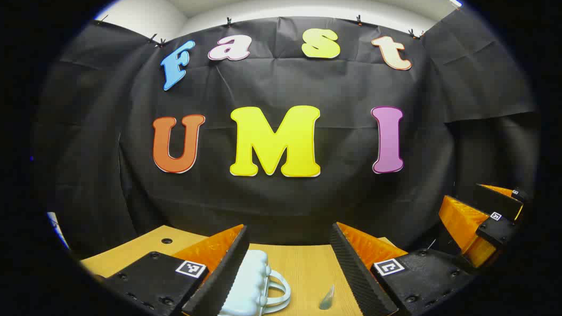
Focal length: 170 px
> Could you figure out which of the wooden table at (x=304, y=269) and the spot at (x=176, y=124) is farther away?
the spot at (x=176, y=124)
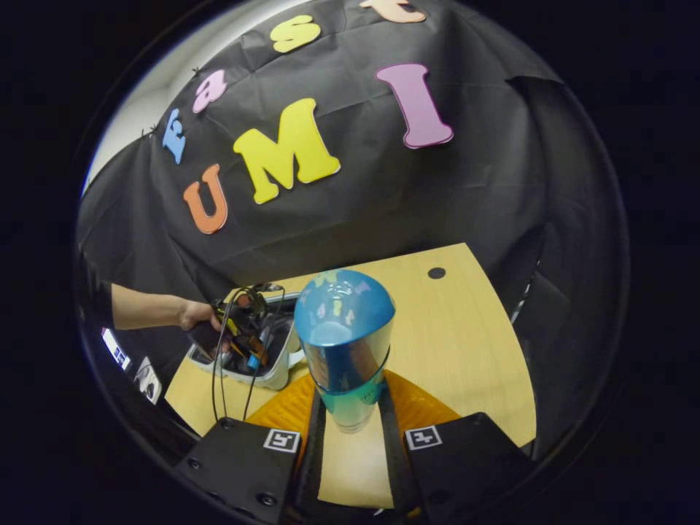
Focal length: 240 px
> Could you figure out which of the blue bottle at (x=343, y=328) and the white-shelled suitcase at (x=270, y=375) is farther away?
the white-shelled suitcase
